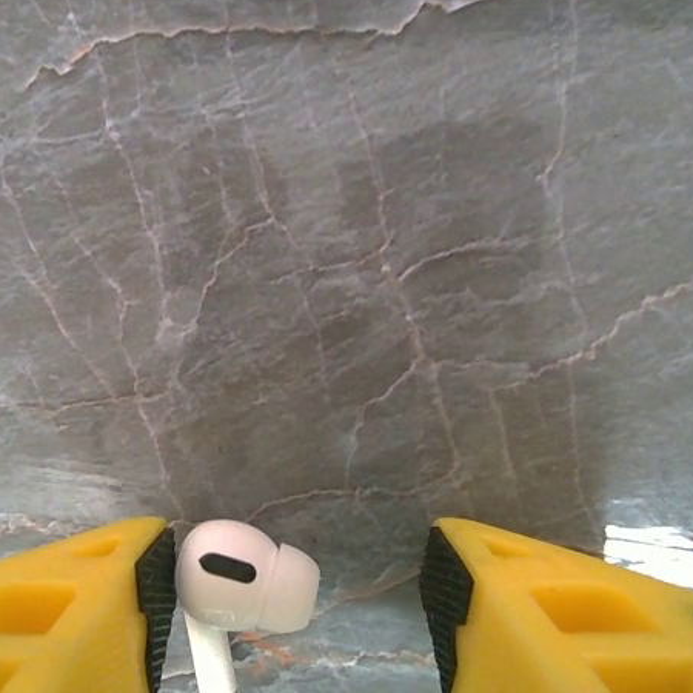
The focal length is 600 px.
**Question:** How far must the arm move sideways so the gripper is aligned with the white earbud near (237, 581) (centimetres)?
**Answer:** 0.9 left

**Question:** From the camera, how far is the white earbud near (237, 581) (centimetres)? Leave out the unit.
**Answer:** 8.7

